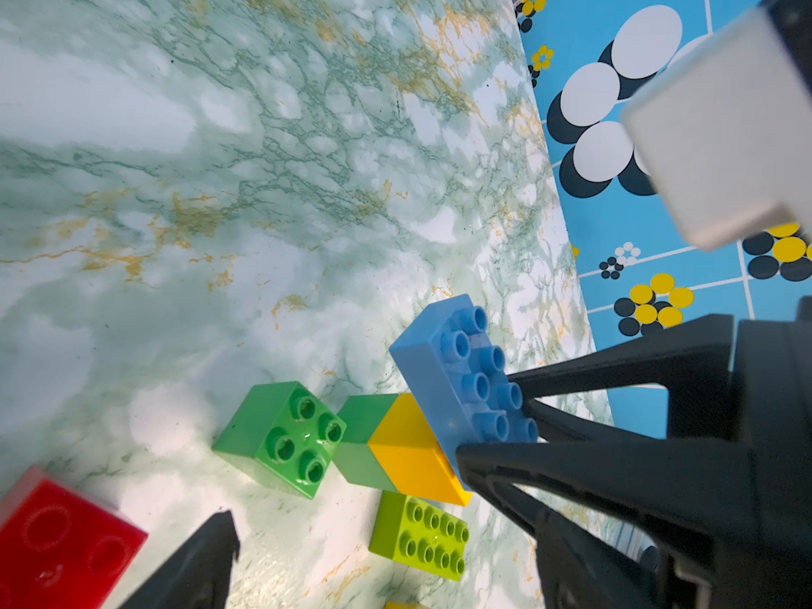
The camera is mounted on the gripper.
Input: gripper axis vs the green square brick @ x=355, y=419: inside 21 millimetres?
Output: No
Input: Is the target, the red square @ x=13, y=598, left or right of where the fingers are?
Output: Left
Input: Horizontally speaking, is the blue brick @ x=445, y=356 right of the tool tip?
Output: Yes
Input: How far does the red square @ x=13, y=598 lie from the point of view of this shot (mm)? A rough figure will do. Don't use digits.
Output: Eighty-nine millimetres
